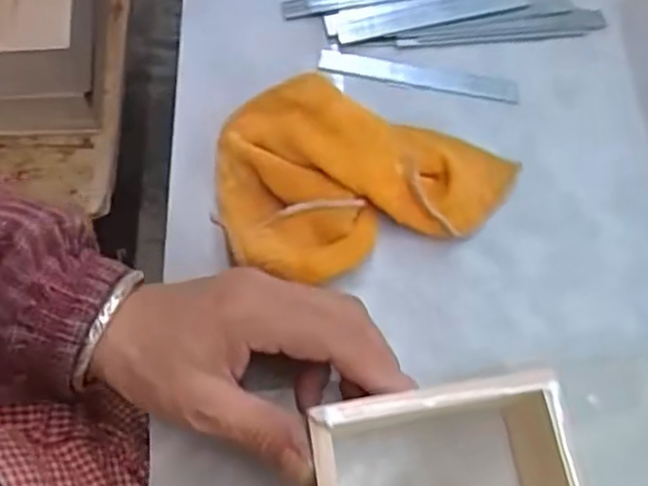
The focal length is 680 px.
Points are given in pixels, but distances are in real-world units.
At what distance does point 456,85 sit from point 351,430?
0.208 meters

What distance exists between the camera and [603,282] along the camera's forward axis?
1.179ft

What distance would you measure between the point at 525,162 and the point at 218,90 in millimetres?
182

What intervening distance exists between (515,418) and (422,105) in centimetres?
17.9

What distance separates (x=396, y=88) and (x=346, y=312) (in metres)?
0.160

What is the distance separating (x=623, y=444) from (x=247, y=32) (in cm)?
30.3

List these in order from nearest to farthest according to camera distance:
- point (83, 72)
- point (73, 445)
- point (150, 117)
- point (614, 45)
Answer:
point (73, 445) < point (614, 45) < point (83, 72) < point (150, 117)

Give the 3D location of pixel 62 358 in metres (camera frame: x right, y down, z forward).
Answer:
(-0.109, 0.048, 0.283)

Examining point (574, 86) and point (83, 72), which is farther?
point (83, 72)

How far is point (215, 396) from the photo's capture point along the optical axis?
277mm

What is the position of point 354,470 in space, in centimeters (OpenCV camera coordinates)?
(1.4, 10.4, 31.2)

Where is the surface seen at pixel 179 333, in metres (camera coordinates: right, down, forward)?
(-0.058, 0.036, 0.275)

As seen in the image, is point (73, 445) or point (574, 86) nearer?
point (73, 445)

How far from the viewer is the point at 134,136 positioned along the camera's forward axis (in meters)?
1.173

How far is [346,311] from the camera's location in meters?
0.295

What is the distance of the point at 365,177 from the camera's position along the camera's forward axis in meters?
0.346

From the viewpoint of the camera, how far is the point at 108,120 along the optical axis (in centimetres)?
65.0

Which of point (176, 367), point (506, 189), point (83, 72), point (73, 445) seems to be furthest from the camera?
point (83, 72)

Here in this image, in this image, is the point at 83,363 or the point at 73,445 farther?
the point at 73,445

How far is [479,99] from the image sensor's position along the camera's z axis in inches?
15.59

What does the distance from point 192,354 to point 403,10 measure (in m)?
0.251

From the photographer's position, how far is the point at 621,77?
404 mm

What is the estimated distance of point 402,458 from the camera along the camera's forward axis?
0.315m
